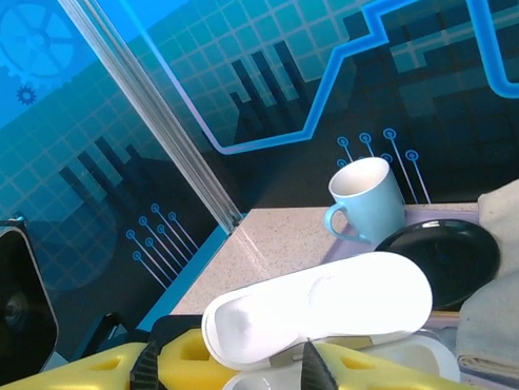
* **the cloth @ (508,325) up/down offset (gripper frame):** down by 182 mm
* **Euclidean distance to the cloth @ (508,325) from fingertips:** 380 mm
